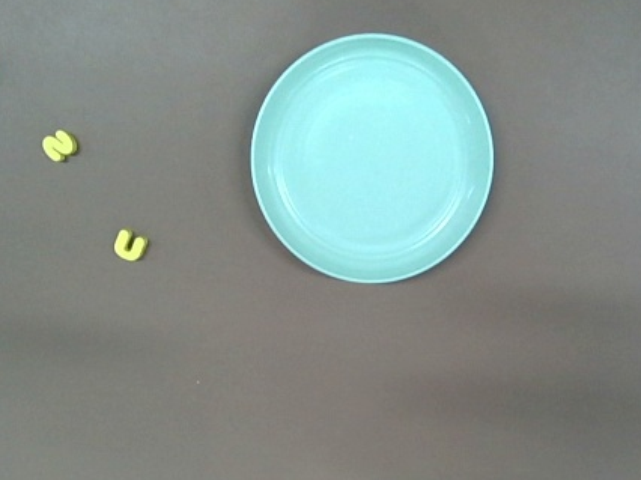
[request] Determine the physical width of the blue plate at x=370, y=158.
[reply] 19.7 centimetres
